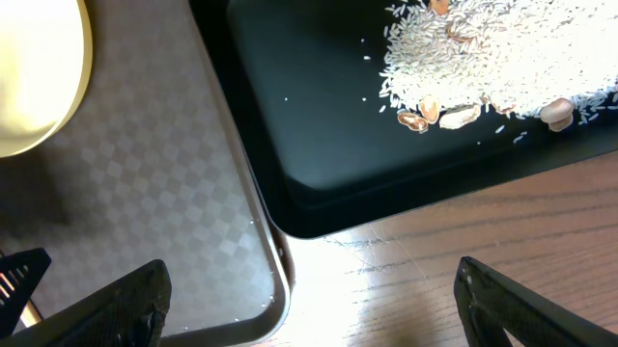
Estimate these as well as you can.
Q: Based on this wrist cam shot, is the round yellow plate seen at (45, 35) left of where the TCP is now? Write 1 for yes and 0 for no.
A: 1
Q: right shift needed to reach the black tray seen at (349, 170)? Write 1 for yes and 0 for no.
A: 1
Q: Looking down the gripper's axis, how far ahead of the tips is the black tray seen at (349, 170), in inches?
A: approx. 5.6 in
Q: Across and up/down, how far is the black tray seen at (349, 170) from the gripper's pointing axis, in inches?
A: 1.2 in right, 1.0 in down
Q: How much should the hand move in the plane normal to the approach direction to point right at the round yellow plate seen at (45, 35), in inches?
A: 7.9 in left, 2.7 in up
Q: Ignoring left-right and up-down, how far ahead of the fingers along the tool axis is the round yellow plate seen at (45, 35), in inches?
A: approx. 7.3 in
